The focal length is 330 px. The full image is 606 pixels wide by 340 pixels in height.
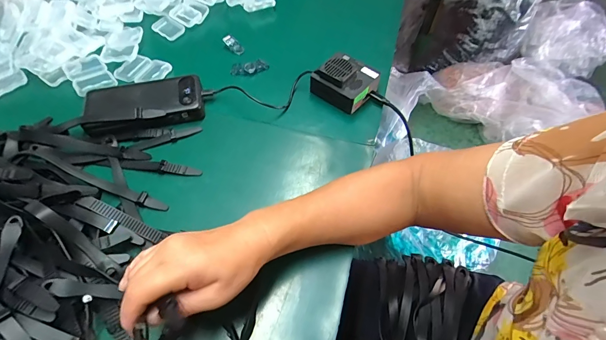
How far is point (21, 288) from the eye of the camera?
0.297 metres

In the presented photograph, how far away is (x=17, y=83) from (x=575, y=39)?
1.800m

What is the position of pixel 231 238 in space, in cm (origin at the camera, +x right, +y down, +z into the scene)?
(-6.2, 6.0, 29.0)

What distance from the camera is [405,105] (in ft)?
3.988

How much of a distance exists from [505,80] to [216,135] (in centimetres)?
130.8

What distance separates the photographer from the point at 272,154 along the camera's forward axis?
17.26 inches

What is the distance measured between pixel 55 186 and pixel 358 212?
1.071ft

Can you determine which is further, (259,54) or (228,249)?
(259,54)

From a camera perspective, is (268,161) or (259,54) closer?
(268,161)

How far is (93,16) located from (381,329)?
2.209 ft

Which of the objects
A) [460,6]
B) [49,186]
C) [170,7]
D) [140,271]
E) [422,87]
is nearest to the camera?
[140,271]

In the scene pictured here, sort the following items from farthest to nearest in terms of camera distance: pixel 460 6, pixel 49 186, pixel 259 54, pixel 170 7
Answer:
pixel 460 6
pixel 259 54
pixel 170 7
pixel 49 186

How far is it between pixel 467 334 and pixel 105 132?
0.541 m

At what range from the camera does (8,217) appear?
346mm

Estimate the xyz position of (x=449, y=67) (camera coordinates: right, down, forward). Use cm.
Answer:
(62.7, -43.6, 142.2)

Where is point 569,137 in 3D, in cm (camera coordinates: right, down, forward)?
(18.9, -2.3, 23.7)

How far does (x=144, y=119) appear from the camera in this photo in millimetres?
438

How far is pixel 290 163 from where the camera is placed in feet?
1.418

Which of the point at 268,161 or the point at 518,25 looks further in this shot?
the point at 518,25

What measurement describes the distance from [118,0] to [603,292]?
2.532 feet

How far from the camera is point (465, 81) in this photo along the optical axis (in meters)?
1.337

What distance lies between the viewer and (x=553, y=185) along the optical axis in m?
0.237

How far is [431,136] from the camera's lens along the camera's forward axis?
1.373 metres
